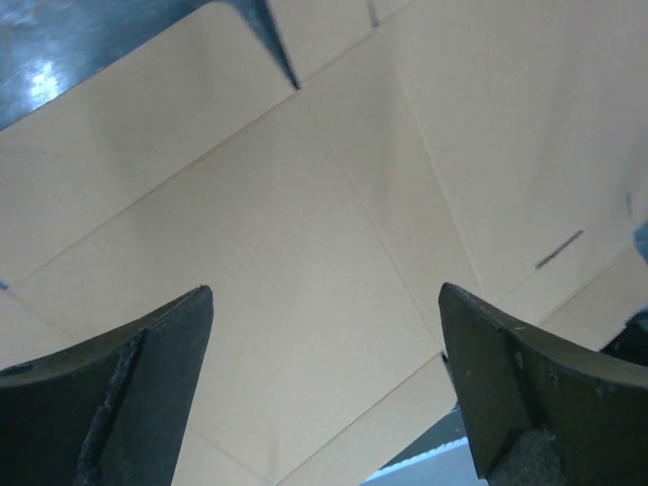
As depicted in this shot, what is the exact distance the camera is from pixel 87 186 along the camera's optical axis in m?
0.196

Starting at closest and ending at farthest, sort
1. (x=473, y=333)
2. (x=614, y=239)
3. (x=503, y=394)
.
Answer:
(x=503, y=394)
(x=473, y=333)
(x=614, y=239)

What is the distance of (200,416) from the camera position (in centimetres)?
27.7

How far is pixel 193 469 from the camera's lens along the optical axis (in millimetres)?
292

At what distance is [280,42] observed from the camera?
0.674 feet

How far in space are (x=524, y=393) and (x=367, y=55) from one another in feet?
0.659

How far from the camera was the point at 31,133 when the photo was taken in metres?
0.179

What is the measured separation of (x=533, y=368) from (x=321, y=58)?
0.630 ft

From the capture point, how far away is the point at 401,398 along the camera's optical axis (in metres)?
0.356

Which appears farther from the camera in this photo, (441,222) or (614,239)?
(614,239)

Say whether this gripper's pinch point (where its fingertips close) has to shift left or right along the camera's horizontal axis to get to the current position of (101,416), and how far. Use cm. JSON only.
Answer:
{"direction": "left", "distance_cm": 4.3}

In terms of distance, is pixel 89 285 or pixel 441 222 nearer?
pixel 89 285

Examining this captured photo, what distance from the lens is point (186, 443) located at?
0.281 meters

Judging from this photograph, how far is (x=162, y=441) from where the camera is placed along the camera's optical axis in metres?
0.105

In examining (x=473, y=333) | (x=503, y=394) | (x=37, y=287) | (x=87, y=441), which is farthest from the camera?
(x=37, y=287)

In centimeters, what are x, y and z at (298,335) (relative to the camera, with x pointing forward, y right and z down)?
(28.5, -2.3, 6.5)

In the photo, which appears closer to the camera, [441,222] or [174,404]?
[174,404]

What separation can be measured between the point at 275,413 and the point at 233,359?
6.6 centimetres

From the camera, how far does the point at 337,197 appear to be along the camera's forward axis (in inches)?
10.03

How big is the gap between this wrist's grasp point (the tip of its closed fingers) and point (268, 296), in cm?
12.1

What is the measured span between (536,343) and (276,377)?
233 millimetres

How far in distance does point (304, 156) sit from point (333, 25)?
72 mm

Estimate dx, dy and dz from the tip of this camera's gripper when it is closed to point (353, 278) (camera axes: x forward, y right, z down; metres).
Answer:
(0.136, 0.019, 0.006)

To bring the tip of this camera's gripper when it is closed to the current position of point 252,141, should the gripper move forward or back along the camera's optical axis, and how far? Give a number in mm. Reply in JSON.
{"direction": "forward", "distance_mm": 70}

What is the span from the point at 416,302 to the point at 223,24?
23.4 cm

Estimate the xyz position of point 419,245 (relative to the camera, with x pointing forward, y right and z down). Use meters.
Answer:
(0.298, 0.067, 0.001)

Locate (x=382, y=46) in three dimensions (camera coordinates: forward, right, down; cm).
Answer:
(22.8, 3.0, -11.5)
